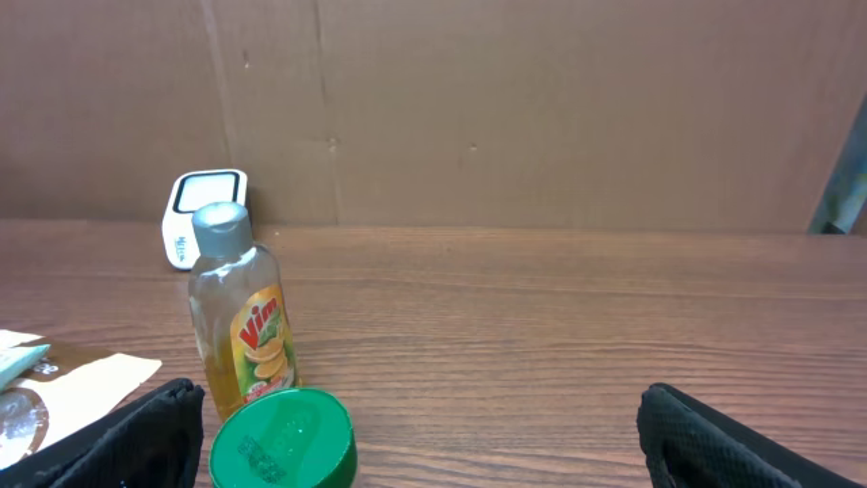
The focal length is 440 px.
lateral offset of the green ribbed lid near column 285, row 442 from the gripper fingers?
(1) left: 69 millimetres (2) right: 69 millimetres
1
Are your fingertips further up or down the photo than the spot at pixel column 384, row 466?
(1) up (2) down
1
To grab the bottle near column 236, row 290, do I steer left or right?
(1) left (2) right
1
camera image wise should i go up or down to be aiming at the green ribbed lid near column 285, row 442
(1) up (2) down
2
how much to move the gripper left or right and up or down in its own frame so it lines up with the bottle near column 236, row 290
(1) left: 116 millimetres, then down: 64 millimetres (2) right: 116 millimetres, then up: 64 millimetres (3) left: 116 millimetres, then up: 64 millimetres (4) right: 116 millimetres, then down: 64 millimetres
1
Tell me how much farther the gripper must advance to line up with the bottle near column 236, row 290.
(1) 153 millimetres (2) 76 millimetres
1
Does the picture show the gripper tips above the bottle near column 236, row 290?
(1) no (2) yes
1
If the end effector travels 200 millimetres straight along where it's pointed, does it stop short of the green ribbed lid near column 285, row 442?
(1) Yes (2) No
2
